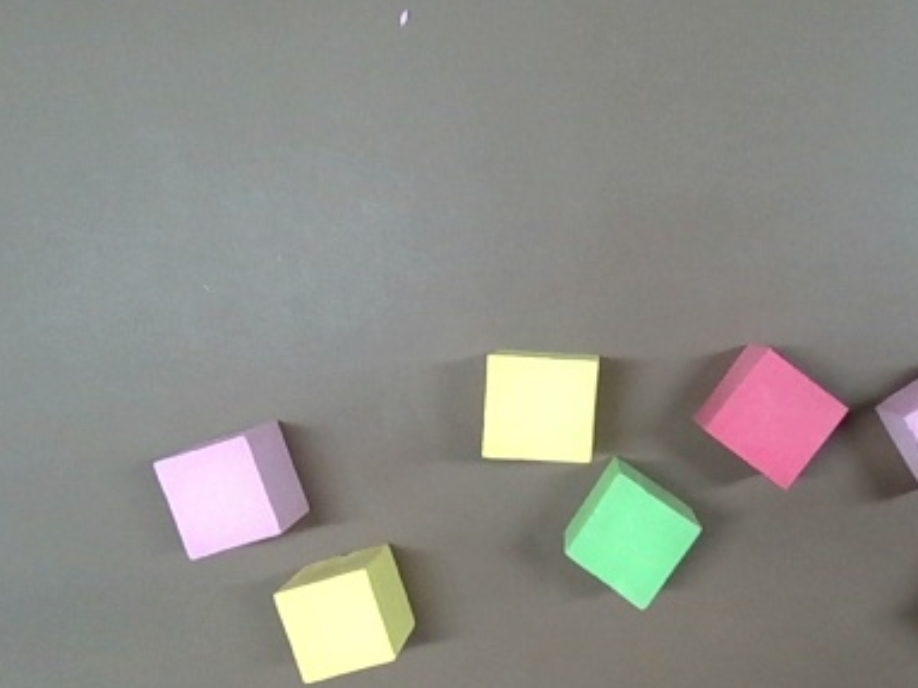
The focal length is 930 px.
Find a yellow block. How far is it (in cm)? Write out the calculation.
Position in the image: (343, 612)
Edges: (285, 635), (408, 594)
Span in the image = √((408 − 285)² + (635 − 594)²) = 130 px
Physical span ≈ 8.2 cm
Distance from the camera = focal length × physical span / span in the image = 930 × 8.2 / 130 = 58.7 cm
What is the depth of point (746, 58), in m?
0.565
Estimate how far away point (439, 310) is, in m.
0.591
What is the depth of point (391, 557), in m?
0.611
